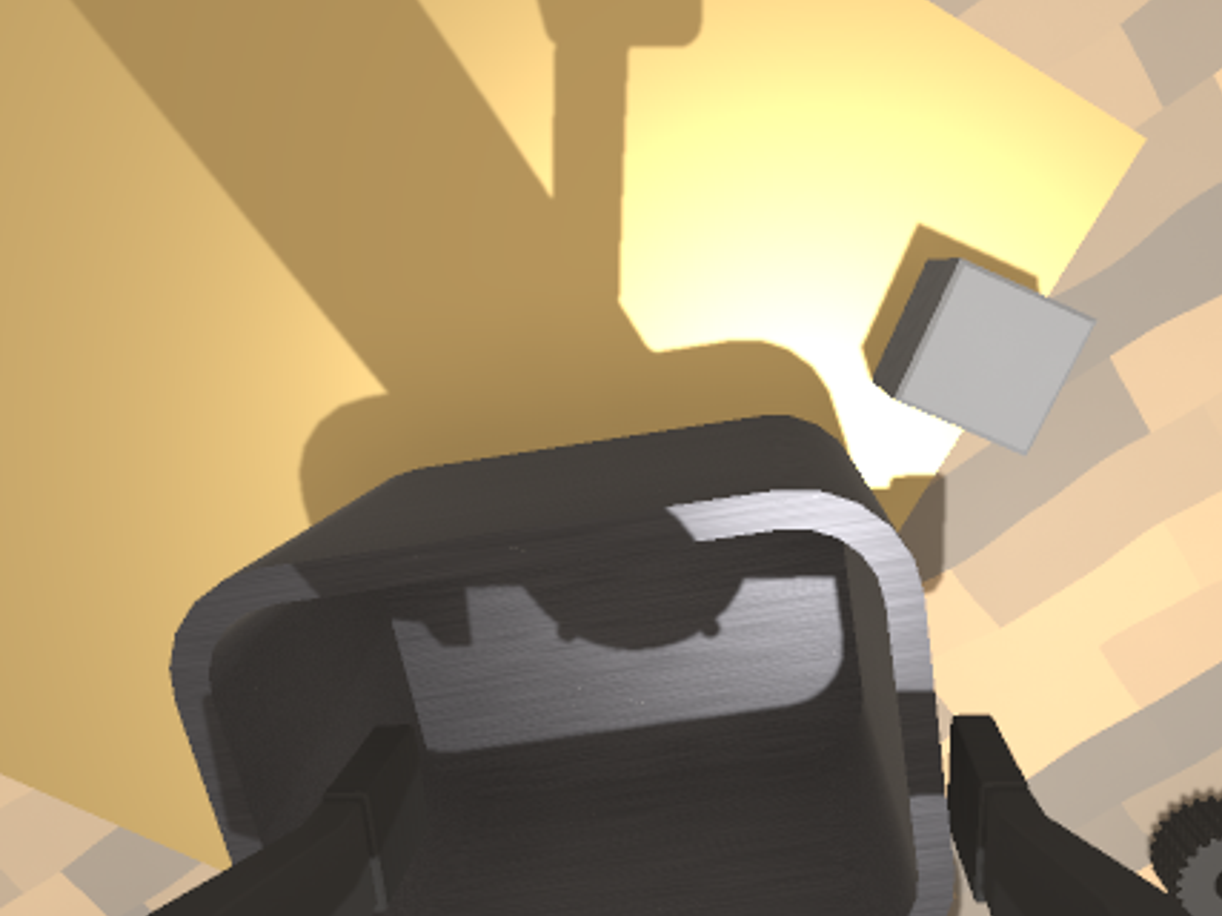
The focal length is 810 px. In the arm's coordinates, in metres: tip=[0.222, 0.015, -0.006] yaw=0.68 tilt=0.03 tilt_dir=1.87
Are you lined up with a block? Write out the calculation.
Block: at (983, 353)
Where the gripper would land: (696, 643)
Gap right in the picture ≈ 0.062 m
Gap up in the picture ≈ 0.075 m
Picture right, in the arm's axes = (cos(yaw), sin(yaw)) = (cos(0.68), sin(0.68)) = (0.778, 0.629)
Picture up, in the arm's axes = (-sin(yaw), cos(yaw)) = (-0.629, 0.778)
Move = gap right * picture right + gap up * picture up = 0.062 * (0.778, 0.629) + 0.075 * (-0.629, 0.778) = (0.001, 0.097) m
Target = tip + move = (0.222, 0.015) + (0.001, 0.097) = (0.223, 0.112) m
Distance to move = sqrt(0.001^2 + 0.097^2) = 0.097 m
Lined up (within 0.02 m)? 0.097 >= 0.02, so no
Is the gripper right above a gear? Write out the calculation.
Gear: at (1217, 845)
Where the gripper would land: (696, 643)
Gap right in the picture ≈ 0.133 m
Gap up in the picture ≈ -0.055 m
Picture right, in the arm's axes = (cos(yaw), sin(yaw)) = (cos(0.68), sin(0.68)) = (0.778, 0.629)
Picture up, in the arm's axes = (-sin(yaw), cos(yaw)) = (-0.629, 0.778)
Move = gap right * picture right + gap up * picture up = 0.133 * (0.778, 0.629) + (-0.055) * (-0.629, 0.778) = (0.138, 0.041) m
Target = tip + move = (0.222, 0.015) + (0.138, 0.041) = (0.360, 0.056) m
Distance to move = sqrt(0.138^2 + 0.041^2) = 0.144 m
Lined up (within 0.02 m)? 0.144 >= 0.02, so no
